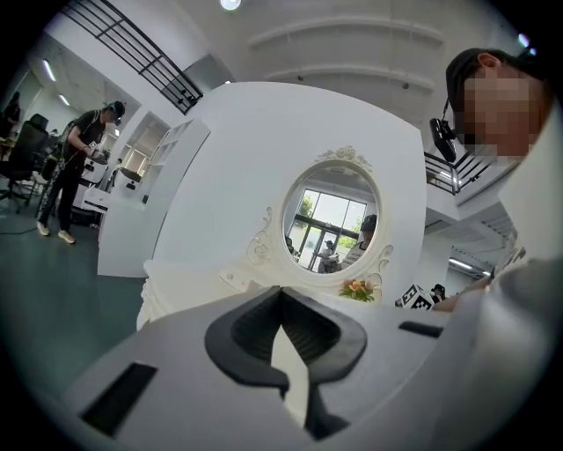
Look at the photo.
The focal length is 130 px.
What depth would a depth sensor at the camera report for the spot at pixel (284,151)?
0.801m.

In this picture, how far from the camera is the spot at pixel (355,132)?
0.676m.

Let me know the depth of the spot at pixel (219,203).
0.885m.

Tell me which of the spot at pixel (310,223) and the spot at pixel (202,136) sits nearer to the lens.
The spot at pixel (310,223).

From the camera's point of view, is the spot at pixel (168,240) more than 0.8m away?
Yes.

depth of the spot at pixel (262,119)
1.012m.

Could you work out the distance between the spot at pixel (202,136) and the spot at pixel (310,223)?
1.589m.

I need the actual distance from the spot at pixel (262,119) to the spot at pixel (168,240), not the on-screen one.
1.435m.

